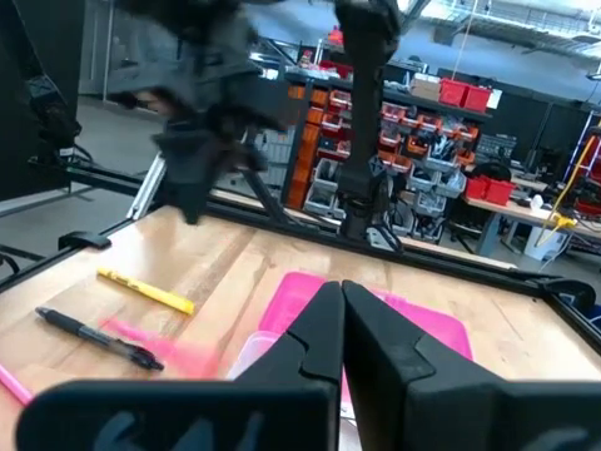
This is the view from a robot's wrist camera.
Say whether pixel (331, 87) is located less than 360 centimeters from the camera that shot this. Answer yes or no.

yes

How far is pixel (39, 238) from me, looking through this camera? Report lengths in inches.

The camera is 88.3 inches from pixel (39, 238).

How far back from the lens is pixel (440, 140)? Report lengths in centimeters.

Roughly 219.2 centimeters.

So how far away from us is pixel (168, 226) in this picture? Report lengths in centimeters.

It's 66.2 centimeters away.

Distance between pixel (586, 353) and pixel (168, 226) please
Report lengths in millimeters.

Around 650 millimeters, point to point.

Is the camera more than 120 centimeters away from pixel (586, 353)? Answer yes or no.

no

